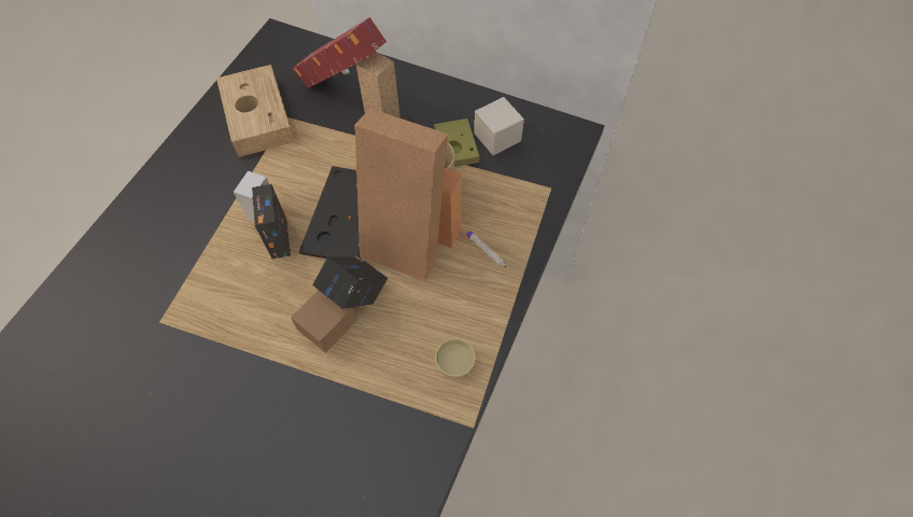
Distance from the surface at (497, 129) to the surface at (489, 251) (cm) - 21.1 centimeters
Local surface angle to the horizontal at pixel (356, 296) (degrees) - 89°
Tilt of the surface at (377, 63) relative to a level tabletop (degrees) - 0°
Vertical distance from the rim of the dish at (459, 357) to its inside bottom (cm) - 1.2 centimeters
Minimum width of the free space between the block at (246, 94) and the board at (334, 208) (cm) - 9.4 centimeters
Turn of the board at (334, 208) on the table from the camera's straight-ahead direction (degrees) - 12°
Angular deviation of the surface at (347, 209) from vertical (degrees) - 89°
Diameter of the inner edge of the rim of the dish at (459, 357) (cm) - 5.3 centimeters
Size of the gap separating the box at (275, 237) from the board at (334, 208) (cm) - 1.5 centimeters
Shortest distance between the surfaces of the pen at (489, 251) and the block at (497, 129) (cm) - 16.2 centimeters
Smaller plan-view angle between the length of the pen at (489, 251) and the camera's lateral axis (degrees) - 47°
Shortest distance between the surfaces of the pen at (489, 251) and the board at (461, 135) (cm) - 13.6 centimeters
